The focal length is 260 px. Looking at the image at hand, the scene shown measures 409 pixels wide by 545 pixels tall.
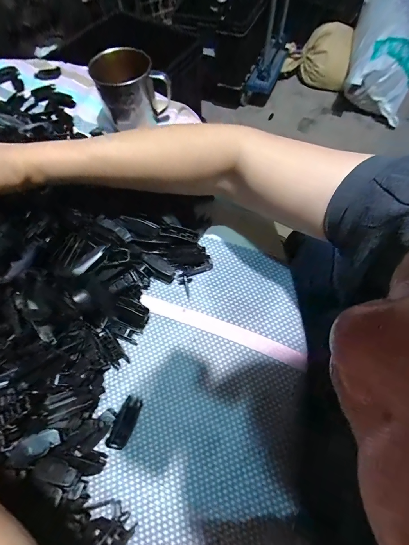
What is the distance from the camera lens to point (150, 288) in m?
0.339

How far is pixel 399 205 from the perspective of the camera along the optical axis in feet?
0.577

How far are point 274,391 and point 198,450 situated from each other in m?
0.098

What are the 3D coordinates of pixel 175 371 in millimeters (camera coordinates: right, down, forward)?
(-33, 111, 295)

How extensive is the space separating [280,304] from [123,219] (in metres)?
0.216

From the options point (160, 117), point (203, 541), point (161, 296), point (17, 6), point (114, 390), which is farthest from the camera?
point (17, 6)

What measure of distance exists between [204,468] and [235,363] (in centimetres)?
10.4

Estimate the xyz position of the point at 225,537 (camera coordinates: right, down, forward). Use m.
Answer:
(0.018, 0.237, 0.235)

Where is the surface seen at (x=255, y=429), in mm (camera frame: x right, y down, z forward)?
(52, 161, 269)

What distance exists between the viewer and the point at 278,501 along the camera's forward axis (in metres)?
0.238

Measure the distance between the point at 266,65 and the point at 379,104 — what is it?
28.91 inches

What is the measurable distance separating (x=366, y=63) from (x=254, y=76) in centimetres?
60.3

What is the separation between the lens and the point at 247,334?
0.309 m

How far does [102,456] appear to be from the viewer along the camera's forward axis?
10.44 inches

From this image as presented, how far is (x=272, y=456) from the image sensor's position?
254mm

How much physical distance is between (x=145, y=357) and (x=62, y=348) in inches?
3.43

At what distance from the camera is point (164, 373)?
0.968 ft

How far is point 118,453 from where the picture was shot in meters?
0.266

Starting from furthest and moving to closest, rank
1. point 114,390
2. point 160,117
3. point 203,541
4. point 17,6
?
point 17,6
point 160,117
point 114,390
point 203,541

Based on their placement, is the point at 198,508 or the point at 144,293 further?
the point at 144,293

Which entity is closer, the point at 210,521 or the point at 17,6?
the point at 210,521

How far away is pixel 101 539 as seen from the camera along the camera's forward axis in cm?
23.1

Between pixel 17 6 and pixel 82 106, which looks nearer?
pixel 82 106
